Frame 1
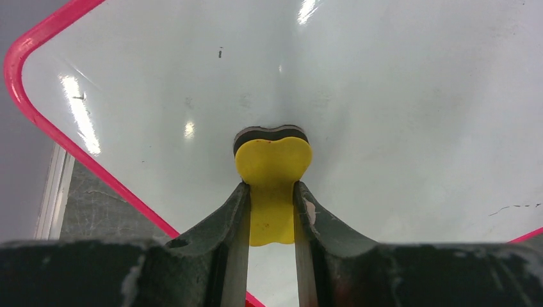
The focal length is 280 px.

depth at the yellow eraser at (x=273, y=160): 13.7 centimetres
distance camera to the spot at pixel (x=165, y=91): 12.7 centimetres
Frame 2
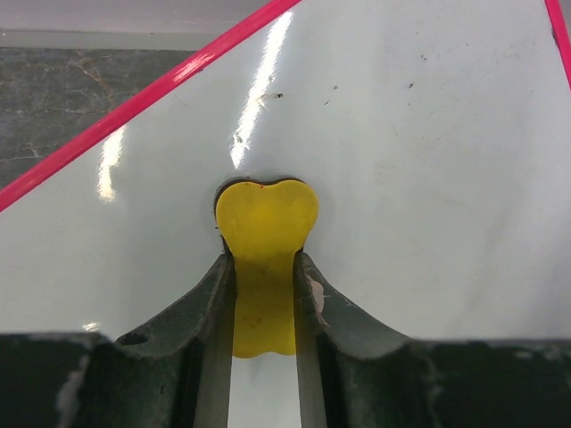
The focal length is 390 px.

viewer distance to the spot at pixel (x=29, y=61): 40.0 centimetres
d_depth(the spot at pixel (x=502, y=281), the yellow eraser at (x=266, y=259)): 5.9 centimetres
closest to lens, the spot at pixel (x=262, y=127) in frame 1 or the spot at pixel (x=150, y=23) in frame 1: The spot at pixel (x=150, y=23) in frame 1
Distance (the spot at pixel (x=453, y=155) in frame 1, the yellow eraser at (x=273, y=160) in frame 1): 11.8 centimetres
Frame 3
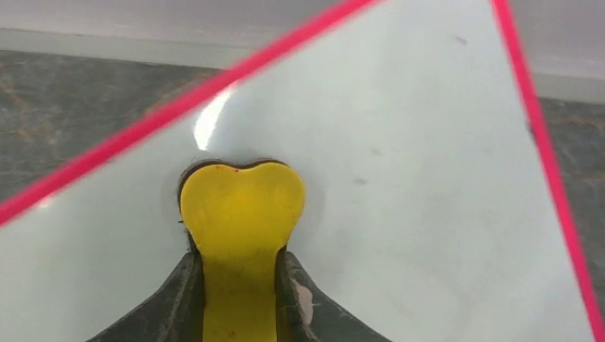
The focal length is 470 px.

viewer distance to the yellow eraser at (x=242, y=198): 13.6 centimetres
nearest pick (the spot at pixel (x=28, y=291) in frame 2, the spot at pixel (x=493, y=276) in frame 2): The spot at pixel (x=28, y=291) in frame 2
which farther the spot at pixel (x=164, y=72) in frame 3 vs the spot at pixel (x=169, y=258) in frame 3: The spot at pixel (x=164, y=72) in frame 3
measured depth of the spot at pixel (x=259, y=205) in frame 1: 14.1 centimetres
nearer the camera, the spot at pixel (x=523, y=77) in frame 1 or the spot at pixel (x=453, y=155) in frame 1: The spot at pixel (x=523, y=77) in frame 1
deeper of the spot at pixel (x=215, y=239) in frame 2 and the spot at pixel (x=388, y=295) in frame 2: The spot at pixel (x=388, y=295) in frame 2
